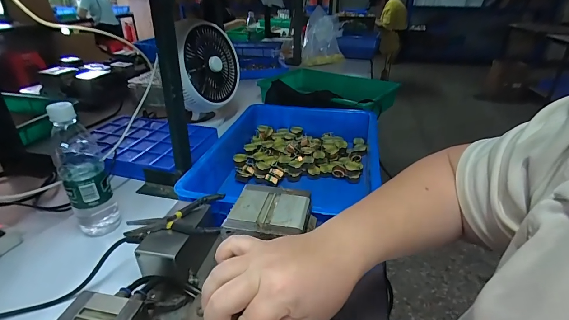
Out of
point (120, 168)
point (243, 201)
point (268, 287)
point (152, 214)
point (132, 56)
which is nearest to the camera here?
point (268, 287)

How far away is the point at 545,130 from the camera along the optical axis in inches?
9.89

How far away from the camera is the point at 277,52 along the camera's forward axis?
5.366 feet

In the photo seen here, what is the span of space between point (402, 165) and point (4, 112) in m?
2.676

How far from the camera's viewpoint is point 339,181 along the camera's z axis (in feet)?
2.174

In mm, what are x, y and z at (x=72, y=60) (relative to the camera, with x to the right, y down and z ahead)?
(-819, -386, 1216)

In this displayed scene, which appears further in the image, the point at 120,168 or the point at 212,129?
the point at 212,129

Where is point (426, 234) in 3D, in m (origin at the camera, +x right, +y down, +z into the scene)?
(0.144, 0.075, 0.317)

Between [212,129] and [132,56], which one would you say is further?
[132,56]

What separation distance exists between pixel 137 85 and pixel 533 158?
3.621ft

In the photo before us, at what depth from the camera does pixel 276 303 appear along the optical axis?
0.791 feet

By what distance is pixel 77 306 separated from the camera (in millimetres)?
289

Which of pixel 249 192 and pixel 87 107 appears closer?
pixel 249 192

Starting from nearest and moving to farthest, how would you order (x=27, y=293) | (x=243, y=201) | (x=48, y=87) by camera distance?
(x=243, y=201), (x=27, y=293), (x=48, y=87)

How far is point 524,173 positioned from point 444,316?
45.34 inches

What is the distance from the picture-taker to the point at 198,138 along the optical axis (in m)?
0.771

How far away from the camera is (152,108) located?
101.3cm

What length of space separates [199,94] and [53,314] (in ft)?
1.808

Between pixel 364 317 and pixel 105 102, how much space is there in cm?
104.7

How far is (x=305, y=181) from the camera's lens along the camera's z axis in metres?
0.664

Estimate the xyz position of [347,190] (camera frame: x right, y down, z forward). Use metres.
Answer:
(0.130, 0.062, 0.650)

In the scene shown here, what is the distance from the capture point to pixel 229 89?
913 millimetres

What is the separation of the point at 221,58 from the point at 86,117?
1.788ft
